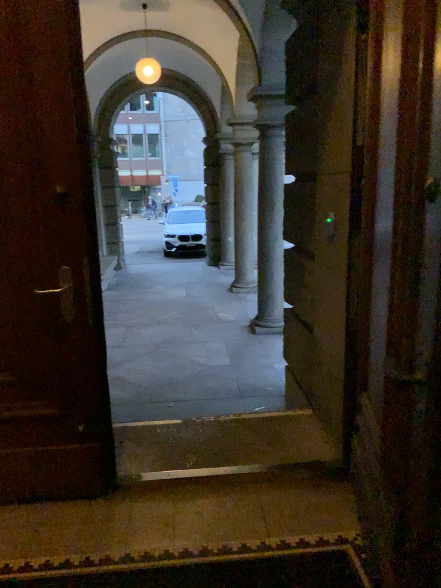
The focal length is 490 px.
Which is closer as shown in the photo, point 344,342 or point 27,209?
point 27,209

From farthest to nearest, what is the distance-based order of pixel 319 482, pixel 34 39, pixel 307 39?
1. pixel 307 39
2. pixel 319 482
3. pixel 34 39

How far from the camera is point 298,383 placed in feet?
12.7

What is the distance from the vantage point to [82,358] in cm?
219

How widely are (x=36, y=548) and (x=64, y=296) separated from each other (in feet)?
3.42

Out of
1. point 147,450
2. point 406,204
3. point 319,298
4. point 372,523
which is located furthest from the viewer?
point 319,298

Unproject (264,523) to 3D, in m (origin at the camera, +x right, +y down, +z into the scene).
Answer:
(0.19, 1.03, 2.11)

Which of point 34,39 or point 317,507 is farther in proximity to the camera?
point 317,507

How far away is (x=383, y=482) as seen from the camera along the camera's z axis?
1.47m

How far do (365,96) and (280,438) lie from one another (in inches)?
71.5

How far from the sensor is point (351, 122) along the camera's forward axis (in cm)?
223

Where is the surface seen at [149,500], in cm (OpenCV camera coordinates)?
(-33, 100, 229)

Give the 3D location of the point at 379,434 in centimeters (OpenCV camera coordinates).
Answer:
(51, 47, 155)

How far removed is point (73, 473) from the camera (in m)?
2.30

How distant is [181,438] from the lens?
9.02ft

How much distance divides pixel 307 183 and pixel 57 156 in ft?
5.53

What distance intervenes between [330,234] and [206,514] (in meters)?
1.53

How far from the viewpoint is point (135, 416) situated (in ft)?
15.0

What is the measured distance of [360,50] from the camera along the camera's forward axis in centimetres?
201

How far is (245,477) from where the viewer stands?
8.02 feet

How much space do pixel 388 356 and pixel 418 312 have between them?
23cm

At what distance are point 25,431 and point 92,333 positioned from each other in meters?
0.57

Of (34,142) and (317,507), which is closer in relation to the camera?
(34,142)
